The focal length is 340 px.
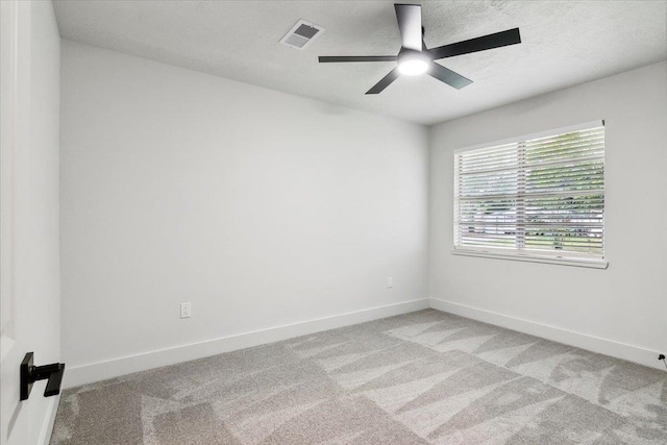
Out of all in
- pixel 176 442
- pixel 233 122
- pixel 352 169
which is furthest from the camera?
pixel 352 169

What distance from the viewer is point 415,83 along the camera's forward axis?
3332 millimetres

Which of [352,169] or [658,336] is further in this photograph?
[352,169]

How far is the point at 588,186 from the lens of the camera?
131 inches

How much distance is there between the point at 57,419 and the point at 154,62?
8.75ft

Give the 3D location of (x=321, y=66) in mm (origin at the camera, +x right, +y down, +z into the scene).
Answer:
(-104, -1355, 2955)

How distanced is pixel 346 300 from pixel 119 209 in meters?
2.49

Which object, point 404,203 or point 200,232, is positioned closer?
point 200,232

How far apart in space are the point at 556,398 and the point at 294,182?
2844 millimetres

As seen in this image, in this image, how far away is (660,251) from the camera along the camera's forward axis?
9.47ft

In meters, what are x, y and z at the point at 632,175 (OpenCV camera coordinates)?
(2.67, -0.42, 3.04)

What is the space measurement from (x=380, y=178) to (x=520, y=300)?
2138 mm

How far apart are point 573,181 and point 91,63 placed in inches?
174

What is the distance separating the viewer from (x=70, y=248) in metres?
2.51

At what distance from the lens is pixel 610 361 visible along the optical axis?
3.02 meters

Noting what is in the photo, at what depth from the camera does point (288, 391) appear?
8.04 feet

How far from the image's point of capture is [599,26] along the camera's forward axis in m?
2.34

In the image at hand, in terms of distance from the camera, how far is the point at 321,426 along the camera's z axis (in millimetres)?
2045

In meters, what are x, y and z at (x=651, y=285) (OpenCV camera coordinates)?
(2.74, 0.54, 2.93)

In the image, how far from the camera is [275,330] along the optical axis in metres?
3.45

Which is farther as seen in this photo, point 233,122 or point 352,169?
point 352,169

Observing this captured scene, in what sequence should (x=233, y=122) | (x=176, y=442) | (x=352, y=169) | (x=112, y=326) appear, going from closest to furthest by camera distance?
(x=176, y=442)
(x=112, y=326)
(x=233, y=122)
(x=352, y=169)

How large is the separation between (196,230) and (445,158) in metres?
3.33
